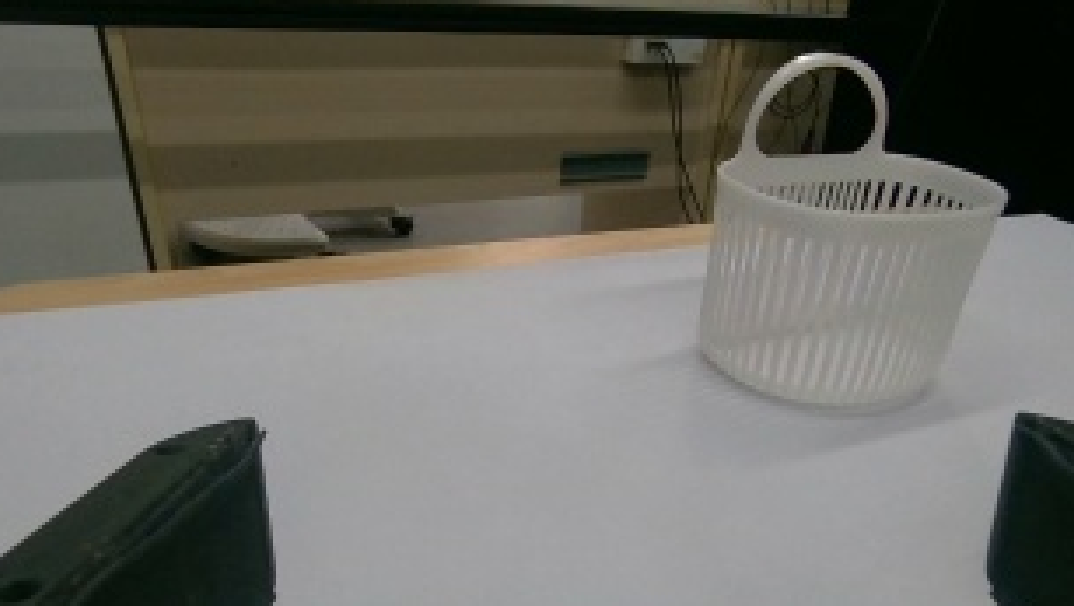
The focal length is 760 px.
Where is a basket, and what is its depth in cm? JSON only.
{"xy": [851, 232], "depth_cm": 30.2}
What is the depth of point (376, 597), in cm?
23.7
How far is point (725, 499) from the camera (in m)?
0.290
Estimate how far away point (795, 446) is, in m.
0.325
